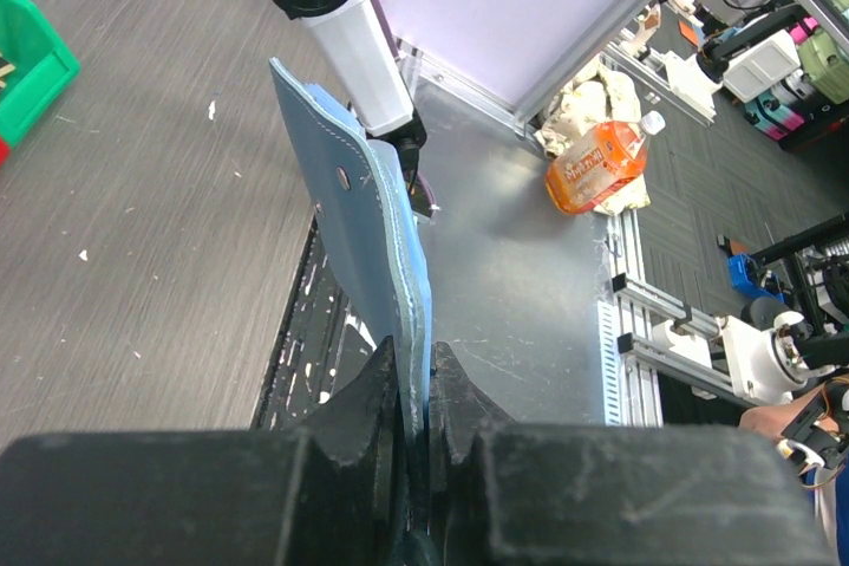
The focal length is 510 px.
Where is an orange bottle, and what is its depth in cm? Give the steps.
Position in the image: (602, 162)
Edges: (551, 198), (663, 118)
Apparent span = sqrt((663 - 551)^2 + (198 - 118)^2) = 138 px
True span ≈ 20.4 cm
Depth = focal length * true span / apparent span = 510 * 20.4 / 138 = 75.4 cm
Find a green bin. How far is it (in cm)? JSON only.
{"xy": [39, 47], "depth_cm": 48.2}
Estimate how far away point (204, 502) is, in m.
0.032
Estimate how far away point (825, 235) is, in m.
2.967
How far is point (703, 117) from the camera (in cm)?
132.8
